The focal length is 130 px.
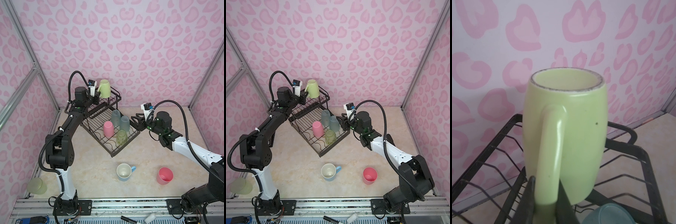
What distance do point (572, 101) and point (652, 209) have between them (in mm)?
144

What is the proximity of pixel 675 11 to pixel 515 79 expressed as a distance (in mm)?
452

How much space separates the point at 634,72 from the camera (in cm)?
43.6

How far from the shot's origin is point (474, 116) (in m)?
0.22

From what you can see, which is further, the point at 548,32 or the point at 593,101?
the point at 548,32

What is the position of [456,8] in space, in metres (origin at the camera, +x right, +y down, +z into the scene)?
(-0.137, -0.124, 0.139)

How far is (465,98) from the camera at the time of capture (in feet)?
0.64

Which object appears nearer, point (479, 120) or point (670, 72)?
point (479, 120)

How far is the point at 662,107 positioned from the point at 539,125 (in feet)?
2.75

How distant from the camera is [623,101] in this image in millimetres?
497

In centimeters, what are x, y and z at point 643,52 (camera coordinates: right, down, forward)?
(22.4, -16.1, 40.4)

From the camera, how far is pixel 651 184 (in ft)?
0.51

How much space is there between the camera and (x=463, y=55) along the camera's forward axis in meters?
0.17

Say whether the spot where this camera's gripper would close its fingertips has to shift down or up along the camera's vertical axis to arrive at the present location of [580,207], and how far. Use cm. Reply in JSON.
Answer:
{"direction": "down", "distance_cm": 17.2}

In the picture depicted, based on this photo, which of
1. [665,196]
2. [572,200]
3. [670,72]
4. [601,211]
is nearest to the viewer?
[572,200]

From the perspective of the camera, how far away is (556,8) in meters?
0.21

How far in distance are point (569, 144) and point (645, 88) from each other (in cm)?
54.5

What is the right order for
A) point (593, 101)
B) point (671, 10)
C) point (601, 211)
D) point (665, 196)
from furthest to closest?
point (665, 196) → point (671, 10) → point (601, 211) → point (593, 101)

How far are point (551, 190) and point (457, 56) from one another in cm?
21.1

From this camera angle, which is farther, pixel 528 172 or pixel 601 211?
pixel 601 211

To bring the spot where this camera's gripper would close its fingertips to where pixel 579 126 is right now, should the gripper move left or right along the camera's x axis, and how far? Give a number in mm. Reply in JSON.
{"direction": "right", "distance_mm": 26}

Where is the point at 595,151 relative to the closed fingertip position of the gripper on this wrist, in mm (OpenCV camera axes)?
(40, -23, 7)

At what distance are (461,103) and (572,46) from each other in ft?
0.77

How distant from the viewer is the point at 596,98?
85 millimetres

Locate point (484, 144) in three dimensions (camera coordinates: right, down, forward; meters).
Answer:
(-0.184, 0.071, 0.262)

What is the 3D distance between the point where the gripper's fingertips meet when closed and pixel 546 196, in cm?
2.7

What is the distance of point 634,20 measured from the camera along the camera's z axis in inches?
12.60
